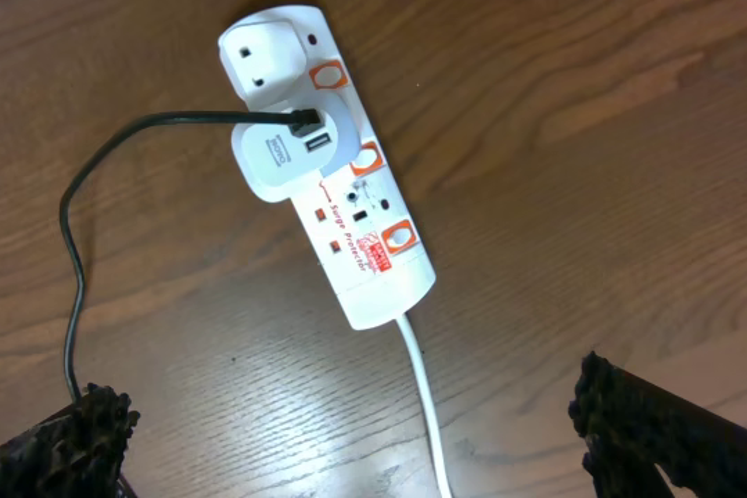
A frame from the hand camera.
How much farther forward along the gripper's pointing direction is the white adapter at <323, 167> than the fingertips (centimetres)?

17.4 centimetres

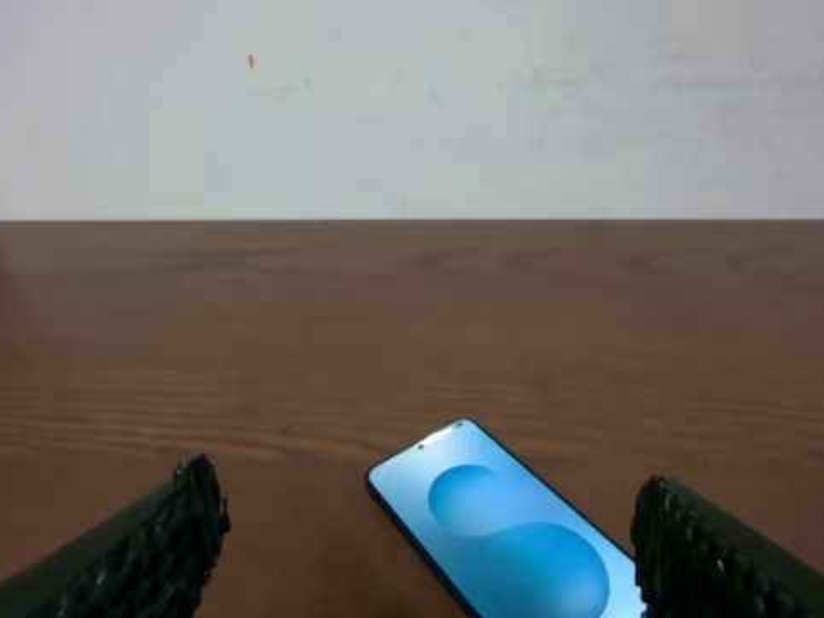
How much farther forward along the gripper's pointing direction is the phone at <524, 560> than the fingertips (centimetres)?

11.0 centimetres

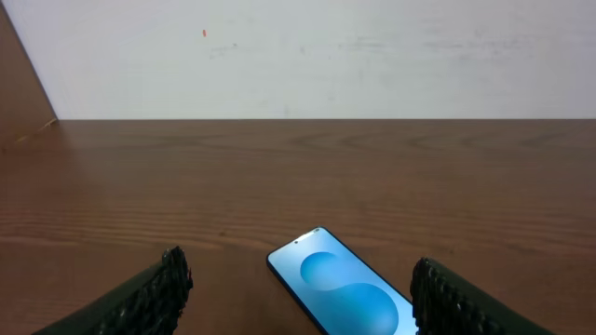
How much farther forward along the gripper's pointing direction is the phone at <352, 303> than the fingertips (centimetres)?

11.0 centimetres

